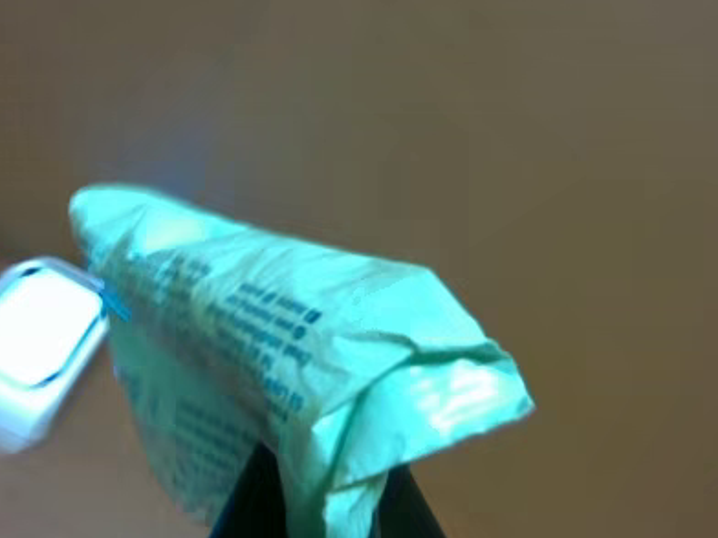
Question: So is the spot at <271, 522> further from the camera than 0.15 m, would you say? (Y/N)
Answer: N

